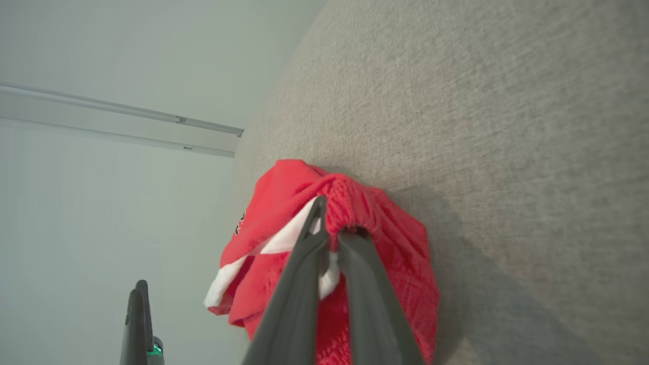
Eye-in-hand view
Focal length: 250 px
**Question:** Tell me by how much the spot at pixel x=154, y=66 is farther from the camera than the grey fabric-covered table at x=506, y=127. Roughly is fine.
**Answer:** 0.65 m.

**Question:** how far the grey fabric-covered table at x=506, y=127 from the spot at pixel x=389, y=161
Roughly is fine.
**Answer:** 0.06 m.

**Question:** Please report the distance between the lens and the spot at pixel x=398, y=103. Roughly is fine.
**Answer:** 0.14 m.

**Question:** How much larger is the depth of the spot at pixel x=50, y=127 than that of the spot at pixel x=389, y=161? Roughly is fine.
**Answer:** 0.61 m.

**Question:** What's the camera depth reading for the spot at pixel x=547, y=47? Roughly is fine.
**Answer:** 0.09 m.

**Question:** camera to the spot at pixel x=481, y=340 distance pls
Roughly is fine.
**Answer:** 0.09 m.

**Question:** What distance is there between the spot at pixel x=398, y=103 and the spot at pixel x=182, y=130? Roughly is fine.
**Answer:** 1.14 m.

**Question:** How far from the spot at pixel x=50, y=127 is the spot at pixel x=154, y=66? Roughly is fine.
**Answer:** 0.40 m.

